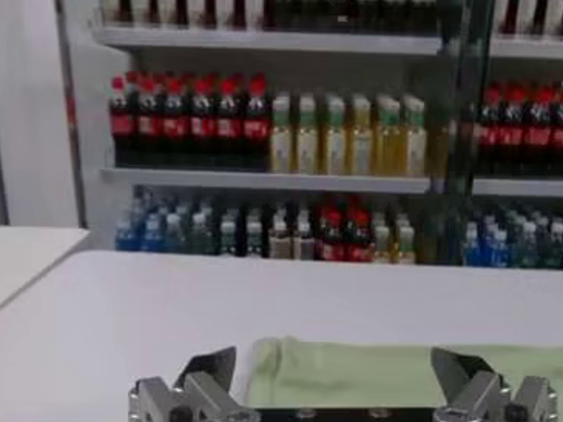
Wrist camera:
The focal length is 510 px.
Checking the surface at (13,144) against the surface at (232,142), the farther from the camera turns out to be the surface at (13,144).
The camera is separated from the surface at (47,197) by 7.0 ft.
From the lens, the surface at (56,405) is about 1.1 ft away.
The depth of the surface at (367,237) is 4.7 ft.
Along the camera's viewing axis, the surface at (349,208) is 4.9 ft out.
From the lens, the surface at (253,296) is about 1.7 ft away.
